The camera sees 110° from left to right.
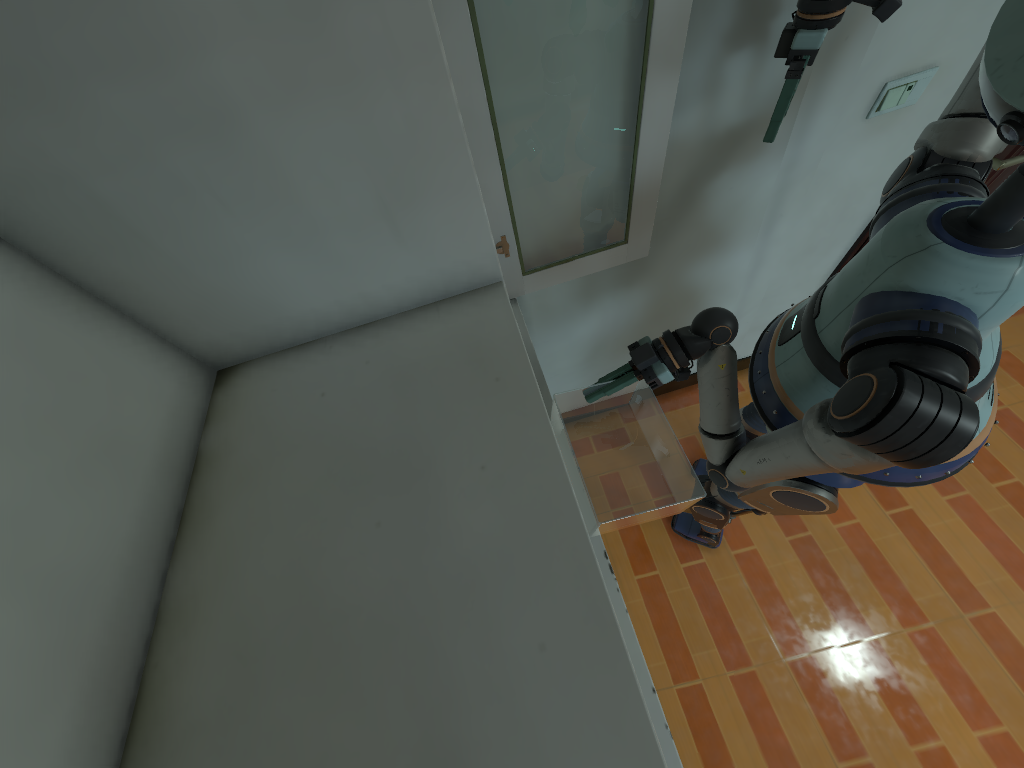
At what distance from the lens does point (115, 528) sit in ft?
0.941

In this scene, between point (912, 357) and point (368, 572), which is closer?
point (368, 572)

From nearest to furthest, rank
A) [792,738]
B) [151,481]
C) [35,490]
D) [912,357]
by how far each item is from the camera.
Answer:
[35,490], [151,481], [912,357], [792,738]

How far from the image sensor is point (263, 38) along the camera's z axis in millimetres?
220

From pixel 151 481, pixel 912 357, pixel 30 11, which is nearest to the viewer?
pixel 30 11

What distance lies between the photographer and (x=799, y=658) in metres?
1.257

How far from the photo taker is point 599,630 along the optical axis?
0.775ft

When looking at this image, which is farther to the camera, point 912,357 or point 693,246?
point 693,246

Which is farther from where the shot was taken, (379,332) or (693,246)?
(693,246)

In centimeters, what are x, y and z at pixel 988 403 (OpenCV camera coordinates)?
(73.0, 3.0, 55.6)

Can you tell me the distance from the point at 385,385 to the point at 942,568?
6.694ft

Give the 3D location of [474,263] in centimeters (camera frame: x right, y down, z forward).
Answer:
(-4.0, -13.0, 39.0)

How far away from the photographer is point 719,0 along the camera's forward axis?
61.1 cm

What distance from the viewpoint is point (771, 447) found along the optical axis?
0.555 meters

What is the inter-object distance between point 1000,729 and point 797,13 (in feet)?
6.554

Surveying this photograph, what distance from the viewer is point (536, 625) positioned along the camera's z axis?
0.800 ft

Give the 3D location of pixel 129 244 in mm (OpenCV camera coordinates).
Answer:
(-311, -113, 295)

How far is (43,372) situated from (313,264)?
20.7 cm

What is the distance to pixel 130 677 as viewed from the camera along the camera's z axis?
268 mm

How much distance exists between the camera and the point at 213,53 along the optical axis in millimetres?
220

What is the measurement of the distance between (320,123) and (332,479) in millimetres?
282

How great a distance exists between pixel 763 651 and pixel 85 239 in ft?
6.240

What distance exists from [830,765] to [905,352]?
1.509 m
